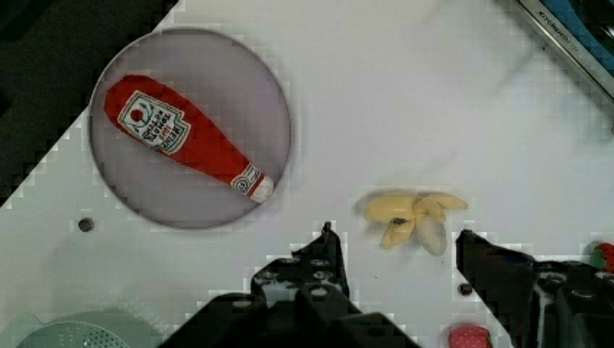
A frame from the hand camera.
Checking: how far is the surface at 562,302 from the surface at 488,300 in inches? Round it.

2 inches

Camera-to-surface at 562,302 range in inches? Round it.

4 inches

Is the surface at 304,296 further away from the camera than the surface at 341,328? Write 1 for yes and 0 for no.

1

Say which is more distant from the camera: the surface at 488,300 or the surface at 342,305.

the surface at 488,300

